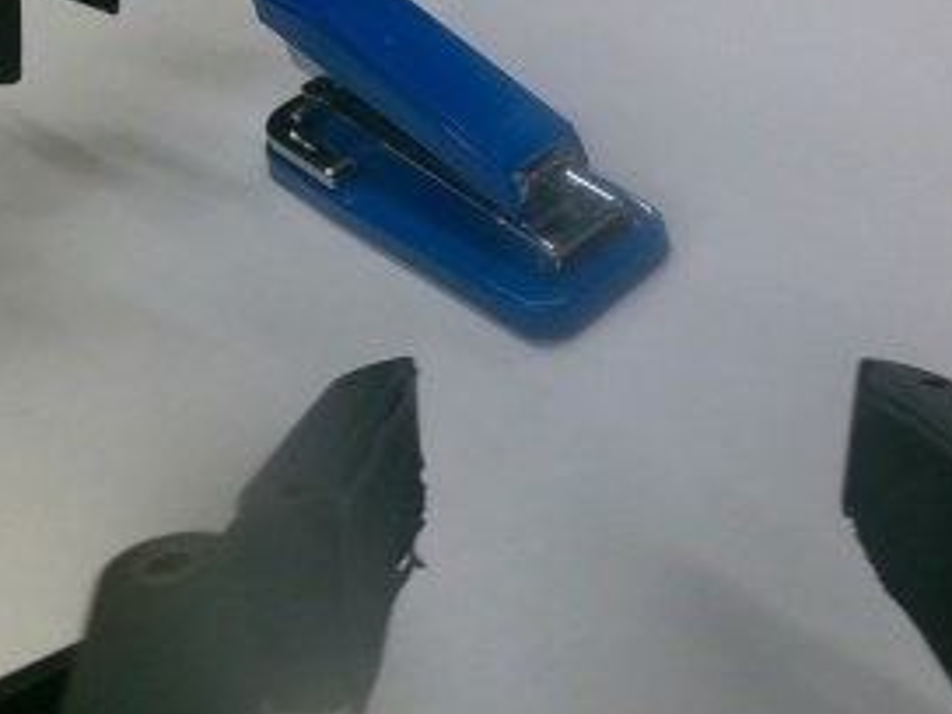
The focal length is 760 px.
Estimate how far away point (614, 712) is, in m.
0.129
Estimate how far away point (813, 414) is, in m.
0.163
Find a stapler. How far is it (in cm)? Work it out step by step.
Pixel: (421, 145)
Endpoints: (365, 239), (497, 66)
Apparent size = √((497 - 365)² + (239 - 66)²) = 218 px
Real size ≈ 6.0 cm
Depth = focal length × real size / apparent size = 760 × 6.0 / 218 = 20.9 cm
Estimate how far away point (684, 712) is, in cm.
12.8
